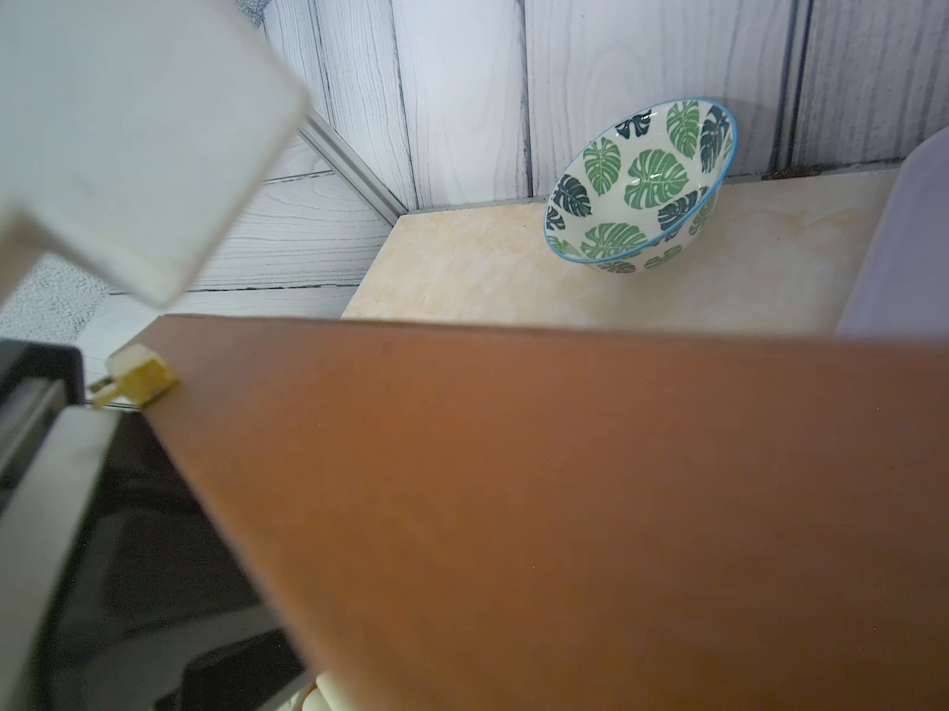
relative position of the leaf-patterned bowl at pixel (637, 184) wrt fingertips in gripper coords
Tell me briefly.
That's 12.4 cm right, 7.6 cm up and 26.4 cm forward.
